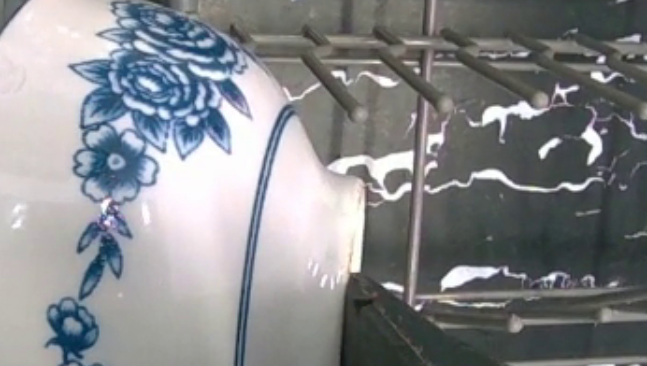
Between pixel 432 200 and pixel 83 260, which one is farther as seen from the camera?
pixel 432 200

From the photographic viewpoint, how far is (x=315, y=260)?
13.5 cm

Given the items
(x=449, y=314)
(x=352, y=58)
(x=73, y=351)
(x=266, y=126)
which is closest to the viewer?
(x=73, y=351)

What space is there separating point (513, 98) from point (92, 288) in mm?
271

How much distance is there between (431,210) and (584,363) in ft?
0.355

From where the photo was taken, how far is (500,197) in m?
0.360

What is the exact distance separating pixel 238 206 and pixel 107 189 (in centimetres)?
2.1

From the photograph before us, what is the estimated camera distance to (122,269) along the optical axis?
112mm

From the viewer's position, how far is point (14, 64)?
117 mm

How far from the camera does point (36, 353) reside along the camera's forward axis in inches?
4.27

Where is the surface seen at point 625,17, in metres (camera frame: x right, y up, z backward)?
(0.123, 0.069, -0.361)

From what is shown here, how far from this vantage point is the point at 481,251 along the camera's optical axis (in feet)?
1.188

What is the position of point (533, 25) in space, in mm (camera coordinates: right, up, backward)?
(84, 64, -349)

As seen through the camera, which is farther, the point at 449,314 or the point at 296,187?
the point at 449,314

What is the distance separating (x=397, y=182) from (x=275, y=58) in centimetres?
7.3

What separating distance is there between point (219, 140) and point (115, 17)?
0.029 meters

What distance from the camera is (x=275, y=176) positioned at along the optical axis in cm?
13.2

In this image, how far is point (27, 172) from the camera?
0.110 m

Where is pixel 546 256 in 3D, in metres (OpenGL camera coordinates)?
(0.095, -0.032, -0.372)

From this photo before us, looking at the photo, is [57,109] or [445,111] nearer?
[57,109]

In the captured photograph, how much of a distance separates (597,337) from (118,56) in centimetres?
31.9

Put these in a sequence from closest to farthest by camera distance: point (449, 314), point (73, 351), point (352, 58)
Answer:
point (73, 351) < point (352, 58) < point (449, 314)

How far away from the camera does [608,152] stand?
0.371 meters
